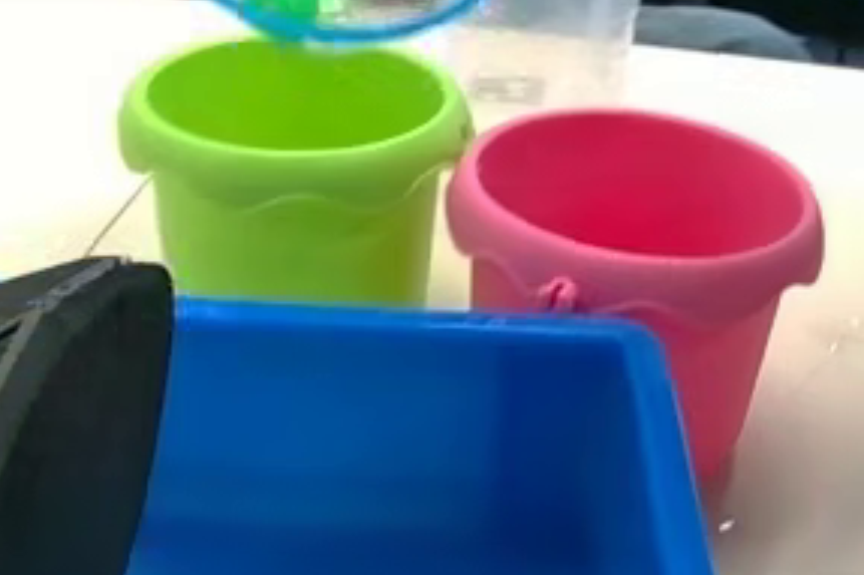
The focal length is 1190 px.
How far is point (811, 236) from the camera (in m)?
0.335
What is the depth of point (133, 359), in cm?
8.9
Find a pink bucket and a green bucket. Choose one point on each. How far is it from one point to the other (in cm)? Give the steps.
Pink bucket: at (663, 221), depth ≈ 39.7 cm
Green bucket: at (296, 158), depth ≈ 34.4 cm
Gap across the image ≈ 11.4 cm
Depth gap = 39.7 - 34.4 = 5.3 cm
Straight-line distance = √(gap across the image² + depth gap²) = √(11.4² + 5.3²) = 12.6 cm
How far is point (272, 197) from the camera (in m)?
0.349
